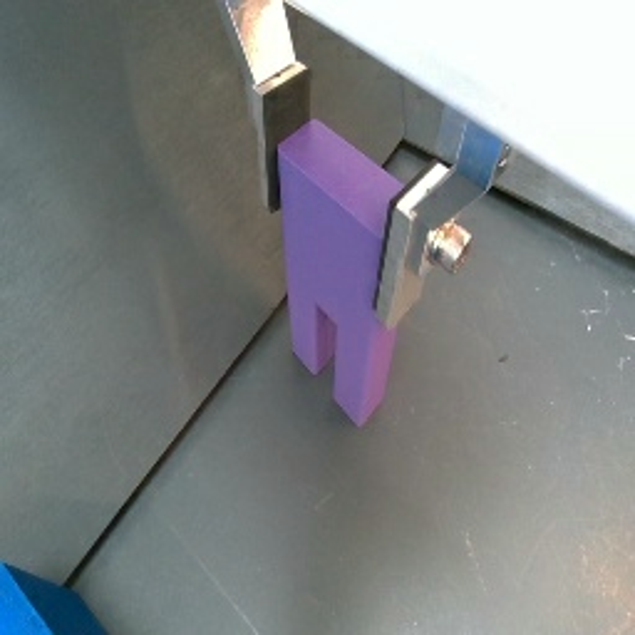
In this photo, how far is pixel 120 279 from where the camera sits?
178 mm

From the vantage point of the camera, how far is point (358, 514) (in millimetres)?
180

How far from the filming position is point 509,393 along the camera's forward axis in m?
0.205

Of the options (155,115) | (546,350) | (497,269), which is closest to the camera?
(155,115)

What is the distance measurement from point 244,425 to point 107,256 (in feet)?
0.293

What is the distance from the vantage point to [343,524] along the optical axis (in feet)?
0.585

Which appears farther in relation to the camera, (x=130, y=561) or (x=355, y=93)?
(x=355, y=93)

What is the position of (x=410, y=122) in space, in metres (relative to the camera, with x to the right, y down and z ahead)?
(0.077, -0.113, 0.295)

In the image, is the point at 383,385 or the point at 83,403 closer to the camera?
the point at 83,403

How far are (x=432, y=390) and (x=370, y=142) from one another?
0.467ft

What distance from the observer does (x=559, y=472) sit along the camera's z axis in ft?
0.608

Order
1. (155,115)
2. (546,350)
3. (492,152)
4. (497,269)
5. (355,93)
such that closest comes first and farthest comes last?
(492,152), (155,115), (546,350), (497,269), (355,93)

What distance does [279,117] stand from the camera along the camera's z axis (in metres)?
0.146

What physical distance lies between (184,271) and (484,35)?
161mm

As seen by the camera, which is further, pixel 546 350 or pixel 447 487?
pixel 546 350

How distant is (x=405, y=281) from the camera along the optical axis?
12.5 centimetres

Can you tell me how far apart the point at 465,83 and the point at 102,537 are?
0.198m

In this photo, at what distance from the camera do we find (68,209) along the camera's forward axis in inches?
6.58

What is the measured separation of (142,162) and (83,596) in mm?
150

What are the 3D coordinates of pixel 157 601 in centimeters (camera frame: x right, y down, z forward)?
(-6.6, 9.1, 16.6)

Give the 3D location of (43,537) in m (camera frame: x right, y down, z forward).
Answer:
(-0.110, 0.067, 0.159)

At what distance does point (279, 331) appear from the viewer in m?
0.229

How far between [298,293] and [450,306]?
98 mm
